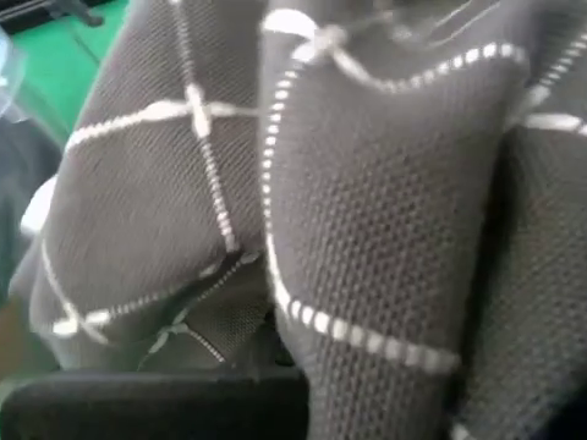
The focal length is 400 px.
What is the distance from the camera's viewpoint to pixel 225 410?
0.117 ft

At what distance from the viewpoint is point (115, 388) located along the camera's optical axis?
3.5 centimetres

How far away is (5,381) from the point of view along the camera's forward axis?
0.211m

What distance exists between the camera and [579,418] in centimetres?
3.7

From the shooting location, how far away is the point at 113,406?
0.116 feet

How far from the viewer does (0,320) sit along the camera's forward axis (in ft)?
0.594

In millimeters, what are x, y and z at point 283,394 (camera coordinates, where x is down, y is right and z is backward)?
(16, -1, -35)

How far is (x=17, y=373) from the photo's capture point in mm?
212

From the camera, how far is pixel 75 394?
3.5 cm

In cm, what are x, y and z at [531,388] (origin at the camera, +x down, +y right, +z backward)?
(1.5, 2.1, -3.6)

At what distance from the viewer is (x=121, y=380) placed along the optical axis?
3.5 cm
